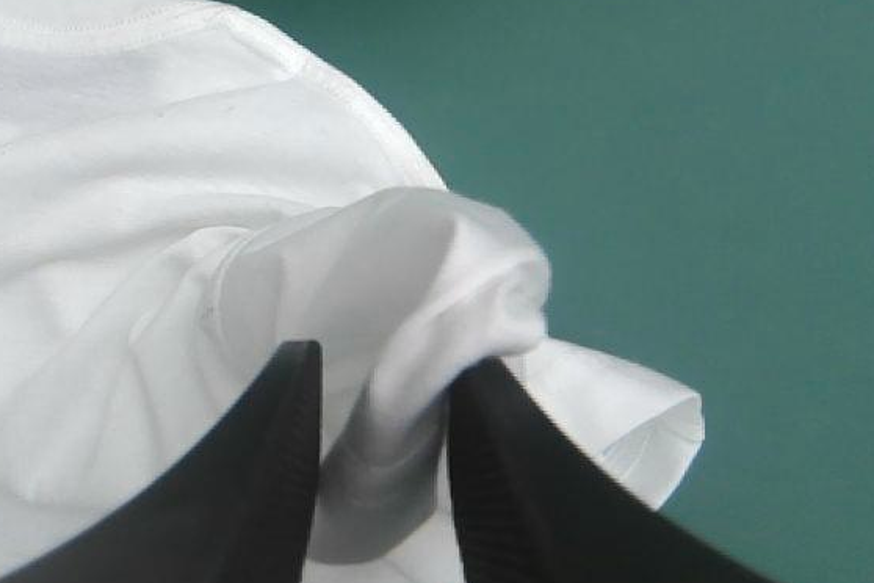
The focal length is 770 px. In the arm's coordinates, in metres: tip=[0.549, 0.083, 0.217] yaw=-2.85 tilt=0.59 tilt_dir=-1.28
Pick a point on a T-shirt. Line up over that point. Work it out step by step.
T-shirt: at (137, 191)
Where the gripper would land: (385, 397)
Gap right in the picture ≈ -0.076 m
Gap up in the picture ≈ 0.057 m
Picture right, in the arm's axes = (cos(yaw), sin(yaw)) = (cos(-2.85), sin(-2.85)) = (-0.958, -0.287)
Picture up, in the arm's axes = (-sin(yaw), cos(yaw)) = (0.287, -0.958)
Move = gap right × picture right + gap up × picture up = -0.076 × (-0.958, -0.287) + 0.057 × (0.287, -0.958) = (0.089, -0.033) m
New position = tip + move = (0.549, 0.083) + (0.089, -0.033) = (0.638, 0.050) m
Length of the move = √(0.089² + (-0.033)²) = 0.095 m
Lined up already (within 0.02 m)? 0.095 ≥ 0.02, so no
